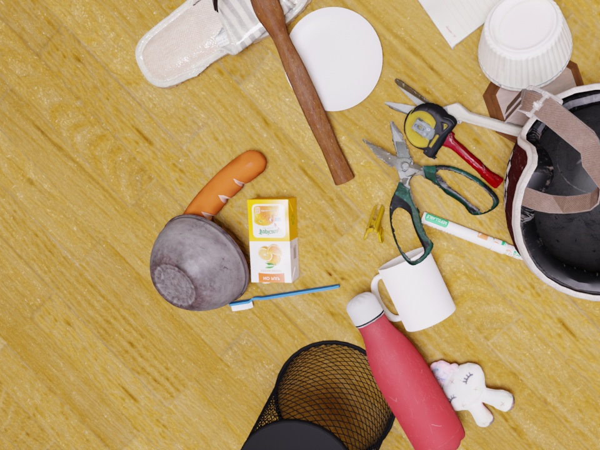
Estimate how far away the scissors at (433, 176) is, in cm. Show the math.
Edges: (363, 141), (498, 203)
Actual span across the view ≈ 19.5 cm
Span in the image = √((498 - 363)² + (203 - 141)²) = 149 px
Focal length ≈ 570 px
Distance = focal length × actual span / span in the image = 570 × 19.5 / 149 = 74.6 cm
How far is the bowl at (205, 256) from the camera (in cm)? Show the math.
Edges: (149, 263), (248, 264)
Actual span across the view ≈ 13.4 cm
Span in the image = √((248 - 149)² + (264 - 263)²) = 99 px
Distance = focal length × actual span / span in the image = 570 × 13.4 / 99 = 77.2 cm
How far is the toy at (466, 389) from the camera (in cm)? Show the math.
Edges: (430, 364), (493, 419)
Actual span across the view ≈ 11.6 cm
Span in the image = √((493 - 430)² + (419 - 364)²) = 84 px
Distance = focal length × actual span / span in the image = 570 × 11.6 / 84 = 78.7 cm
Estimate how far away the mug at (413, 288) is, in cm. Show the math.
Edges: (396, 257), (428, 327)
Actual span across the view ≈ 10.5 cm
Span in the image = √((428 - 396)² + (327 - 257)²) = 77 px
Distance = focal length × actual span / span in the image = 570 × 10.5 / 77 = 77.7 cm
